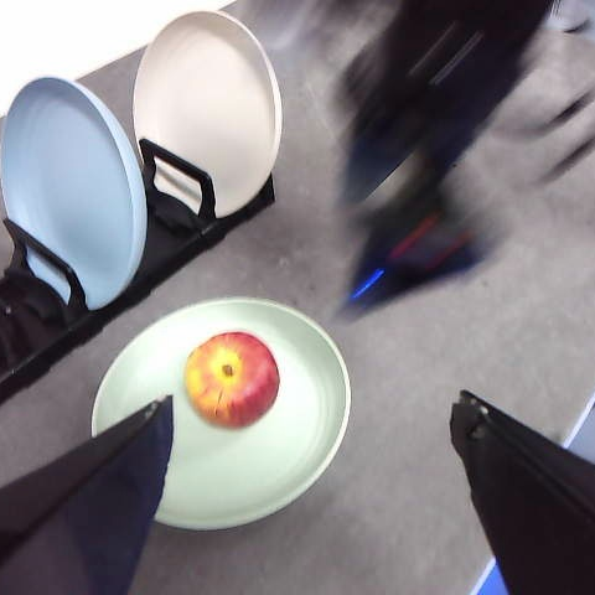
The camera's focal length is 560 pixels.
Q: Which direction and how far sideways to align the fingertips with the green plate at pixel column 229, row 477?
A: 0.064 m to the left.
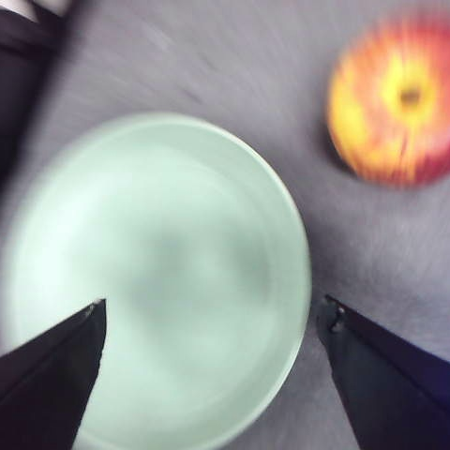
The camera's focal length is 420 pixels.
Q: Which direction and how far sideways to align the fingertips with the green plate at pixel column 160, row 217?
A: 0.036 m to the left.
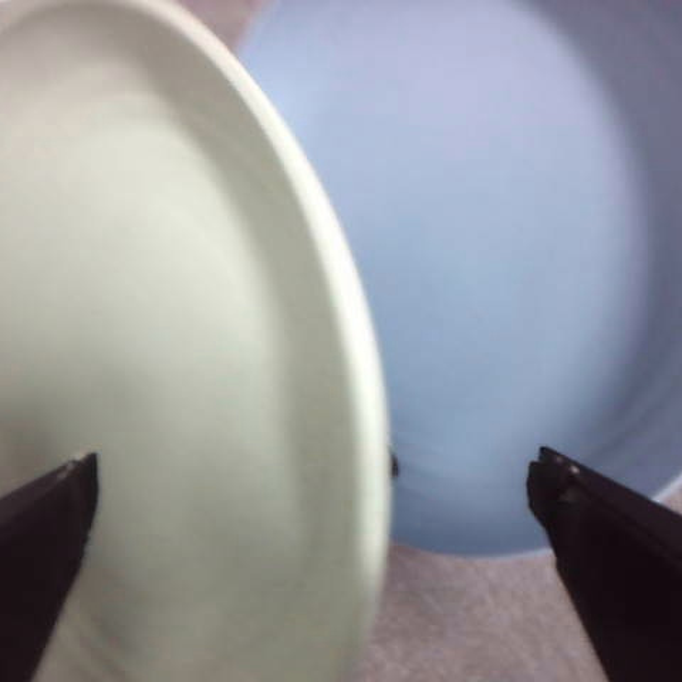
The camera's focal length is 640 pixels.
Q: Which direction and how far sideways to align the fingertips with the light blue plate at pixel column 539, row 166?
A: 0.066 m to the right.
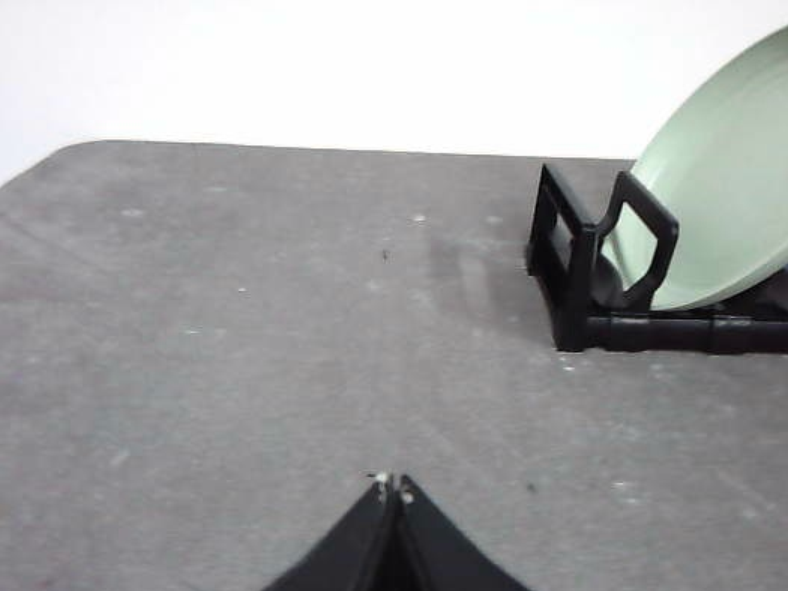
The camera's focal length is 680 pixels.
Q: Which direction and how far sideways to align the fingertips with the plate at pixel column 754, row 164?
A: 0.224 m to the right.
